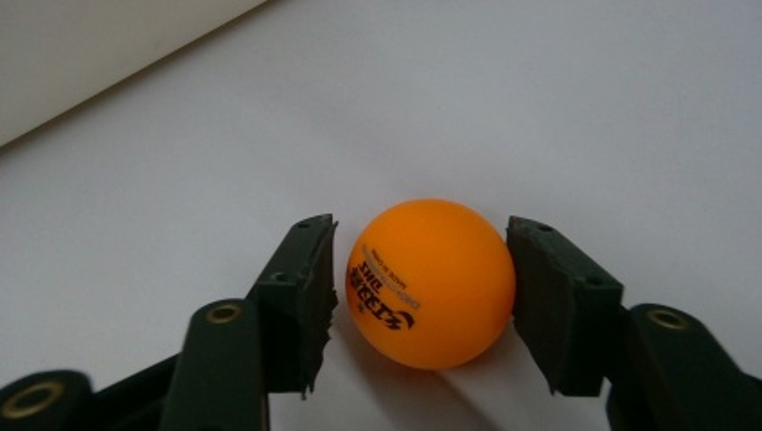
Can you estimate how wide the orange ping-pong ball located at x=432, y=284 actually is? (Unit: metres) I'd put it at 0.033 metres.
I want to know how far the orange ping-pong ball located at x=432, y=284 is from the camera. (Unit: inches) Roughly 2.7 inches.
